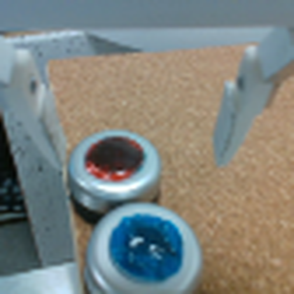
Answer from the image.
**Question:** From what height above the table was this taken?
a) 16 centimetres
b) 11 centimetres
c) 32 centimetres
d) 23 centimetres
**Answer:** d

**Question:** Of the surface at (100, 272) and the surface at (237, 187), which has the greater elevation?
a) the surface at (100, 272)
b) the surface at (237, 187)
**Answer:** a

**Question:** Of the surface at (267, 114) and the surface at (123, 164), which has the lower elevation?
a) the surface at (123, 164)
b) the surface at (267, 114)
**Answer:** b

